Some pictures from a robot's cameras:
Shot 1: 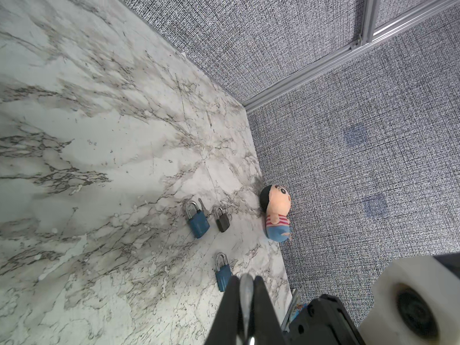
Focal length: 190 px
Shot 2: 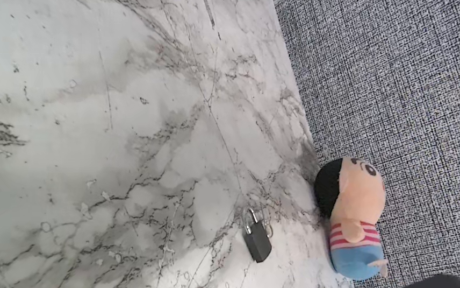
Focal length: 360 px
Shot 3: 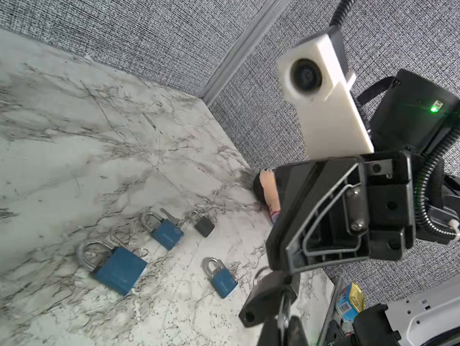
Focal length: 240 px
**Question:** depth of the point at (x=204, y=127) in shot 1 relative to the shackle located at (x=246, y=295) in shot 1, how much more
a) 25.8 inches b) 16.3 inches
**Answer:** b

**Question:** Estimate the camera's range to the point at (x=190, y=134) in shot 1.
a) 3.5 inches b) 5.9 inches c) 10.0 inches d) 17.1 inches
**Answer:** d

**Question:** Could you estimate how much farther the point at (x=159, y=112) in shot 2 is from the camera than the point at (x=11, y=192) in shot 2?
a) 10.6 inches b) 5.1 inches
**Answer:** b

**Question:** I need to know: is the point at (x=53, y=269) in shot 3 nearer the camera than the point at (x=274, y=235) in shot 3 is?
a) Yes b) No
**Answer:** b

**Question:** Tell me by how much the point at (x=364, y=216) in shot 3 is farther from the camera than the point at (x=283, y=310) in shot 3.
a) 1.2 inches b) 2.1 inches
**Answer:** b

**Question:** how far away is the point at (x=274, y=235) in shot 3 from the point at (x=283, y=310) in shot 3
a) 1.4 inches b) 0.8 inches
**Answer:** a

